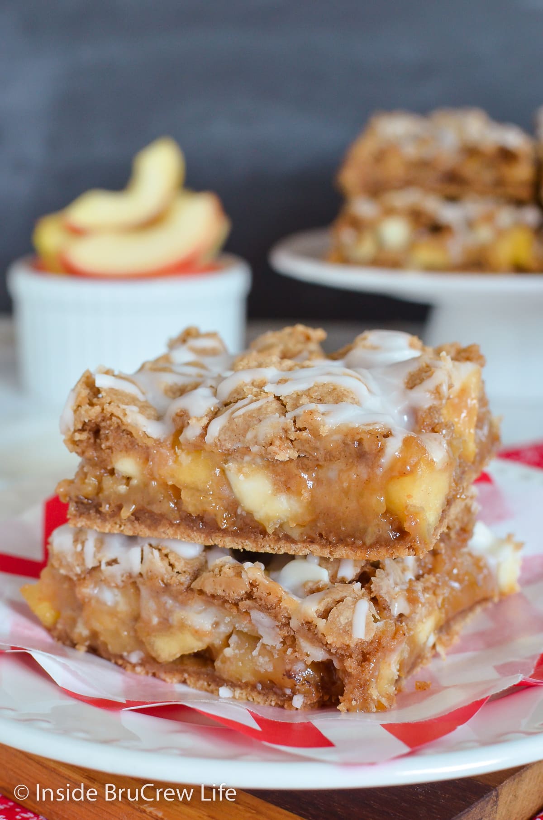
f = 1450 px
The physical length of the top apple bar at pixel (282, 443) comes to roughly 0.079 m.
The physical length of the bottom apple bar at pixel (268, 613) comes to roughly 0.091 m.
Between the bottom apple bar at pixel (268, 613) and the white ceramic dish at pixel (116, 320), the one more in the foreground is the bottom apple bar.
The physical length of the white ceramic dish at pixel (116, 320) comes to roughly 0.082 m.
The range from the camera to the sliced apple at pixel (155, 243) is 0.502 m.
